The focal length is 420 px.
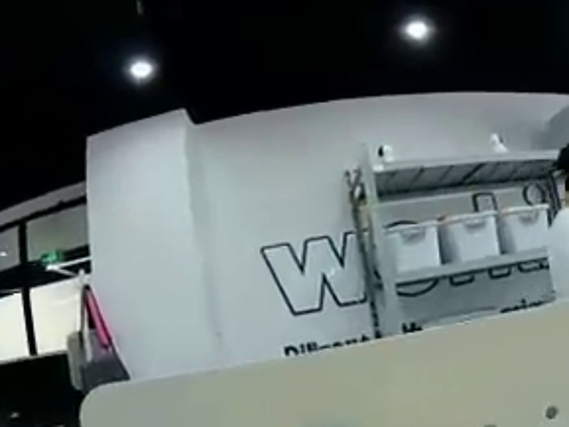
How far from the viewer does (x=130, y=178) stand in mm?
2491

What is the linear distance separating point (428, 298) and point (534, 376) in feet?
8.400

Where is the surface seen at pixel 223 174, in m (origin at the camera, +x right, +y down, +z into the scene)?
(-0.409, -0.271, 2.775)

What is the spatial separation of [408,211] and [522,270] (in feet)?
2.962

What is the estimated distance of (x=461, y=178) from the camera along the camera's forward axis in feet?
7.782

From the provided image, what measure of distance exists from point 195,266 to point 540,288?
2.271 m

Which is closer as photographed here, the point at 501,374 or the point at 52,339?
the point at 501,374

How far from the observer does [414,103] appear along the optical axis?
112.13 inches

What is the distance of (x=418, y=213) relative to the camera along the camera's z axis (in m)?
2.642

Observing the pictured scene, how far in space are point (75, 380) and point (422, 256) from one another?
1.991 meters

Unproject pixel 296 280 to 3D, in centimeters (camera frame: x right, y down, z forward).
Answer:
(7.2, 41.3, 255.4)

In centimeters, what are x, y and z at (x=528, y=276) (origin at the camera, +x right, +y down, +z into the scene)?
(166.3, 37.3, 247.7)

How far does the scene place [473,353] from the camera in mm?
118

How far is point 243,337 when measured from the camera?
2488 mm

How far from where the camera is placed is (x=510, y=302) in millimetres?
2440

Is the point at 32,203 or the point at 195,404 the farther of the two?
the point at 32,203

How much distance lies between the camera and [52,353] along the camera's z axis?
2782 mm

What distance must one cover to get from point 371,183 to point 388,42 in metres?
1.432

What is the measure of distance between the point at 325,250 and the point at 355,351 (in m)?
2.487

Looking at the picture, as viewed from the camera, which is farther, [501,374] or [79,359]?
[79,359]

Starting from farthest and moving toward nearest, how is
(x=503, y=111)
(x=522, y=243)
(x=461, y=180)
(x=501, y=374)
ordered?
(x=503, y=111) > (x=461, y=180) > (x=522, y=243) > (x=501, y=374)

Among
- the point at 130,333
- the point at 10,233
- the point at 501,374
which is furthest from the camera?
the point at 10,233

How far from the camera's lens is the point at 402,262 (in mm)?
1988
